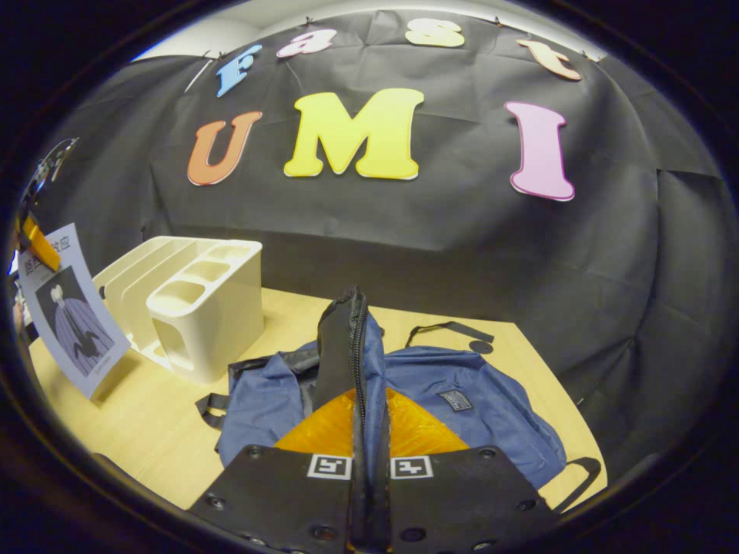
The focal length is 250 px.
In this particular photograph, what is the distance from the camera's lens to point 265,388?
28.9cm

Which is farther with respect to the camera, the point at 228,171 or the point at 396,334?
the point at 228,171

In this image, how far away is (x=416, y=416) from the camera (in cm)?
9.9

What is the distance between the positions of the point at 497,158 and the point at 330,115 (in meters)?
0.458

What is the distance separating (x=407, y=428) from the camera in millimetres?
88

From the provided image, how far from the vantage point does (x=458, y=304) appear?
0.626 m

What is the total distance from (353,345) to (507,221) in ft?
1.823

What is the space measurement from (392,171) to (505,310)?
0.495 meters

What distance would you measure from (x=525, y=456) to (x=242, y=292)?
491 millimetres

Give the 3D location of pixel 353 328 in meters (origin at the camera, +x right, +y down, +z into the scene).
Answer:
(-0.010, 0.036, 0.157)

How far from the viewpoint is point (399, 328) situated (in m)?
0.572

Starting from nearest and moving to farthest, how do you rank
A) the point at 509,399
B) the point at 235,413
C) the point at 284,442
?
the point at 284,442, the point at 235,413, the point at 509,399

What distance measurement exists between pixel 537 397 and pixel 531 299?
33.7cm

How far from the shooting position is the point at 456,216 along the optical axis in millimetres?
563

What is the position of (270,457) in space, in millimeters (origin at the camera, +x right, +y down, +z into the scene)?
(-33, 65, 57)

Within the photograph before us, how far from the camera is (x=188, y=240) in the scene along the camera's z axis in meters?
0.446

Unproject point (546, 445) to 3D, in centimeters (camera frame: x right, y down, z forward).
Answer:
(22.2, 22.7, 18.2)

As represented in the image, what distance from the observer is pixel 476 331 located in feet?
1.857

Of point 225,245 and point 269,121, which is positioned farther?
point 269,121

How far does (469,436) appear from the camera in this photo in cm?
23.3

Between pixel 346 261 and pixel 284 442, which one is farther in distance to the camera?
pixel 346 261

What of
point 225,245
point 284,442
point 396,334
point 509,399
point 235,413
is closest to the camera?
point 284,442

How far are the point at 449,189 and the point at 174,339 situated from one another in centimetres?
65.1
